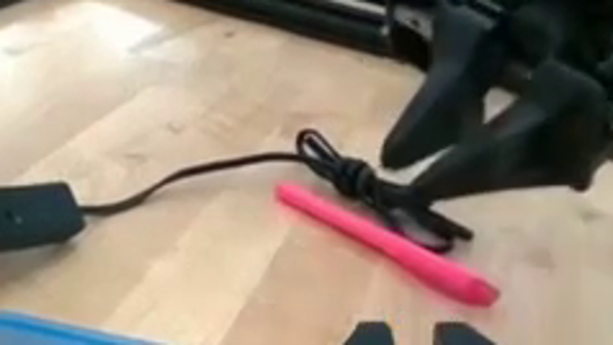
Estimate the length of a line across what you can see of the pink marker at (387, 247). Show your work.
Actual size: about 13.8 cm
Opposite edges: (276, 193), (496, 301)
Size in the image = sqrt((496 - 276)^2 + (301 - 193)^2) = 245 px
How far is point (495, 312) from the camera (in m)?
0.416
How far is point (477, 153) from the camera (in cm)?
33.9
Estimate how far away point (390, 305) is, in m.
0.405
